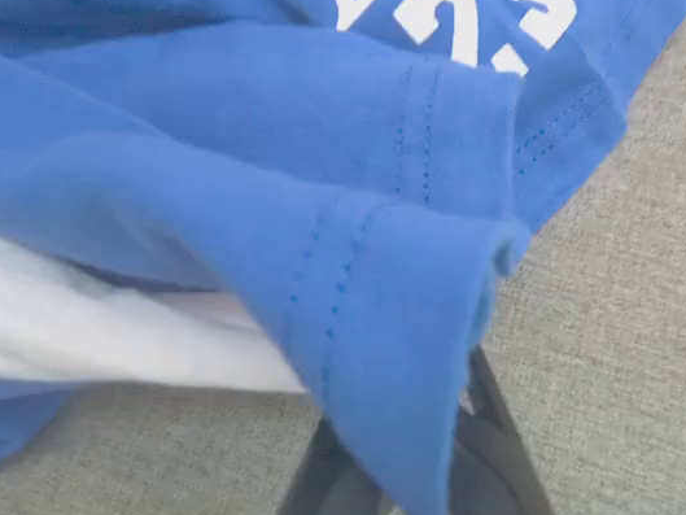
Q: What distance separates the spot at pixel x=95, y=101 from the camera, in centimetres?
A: Estimated at 12.7 cm.
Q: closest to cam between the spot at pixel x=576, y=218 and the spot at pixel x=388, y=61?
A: The spot at pixel x=388, y=61 is closest.
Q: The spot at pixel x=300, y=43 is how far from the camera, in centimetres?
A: 13.1 cm, roughly.
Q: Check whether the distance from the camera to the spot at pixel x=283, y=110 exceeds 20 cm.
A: no
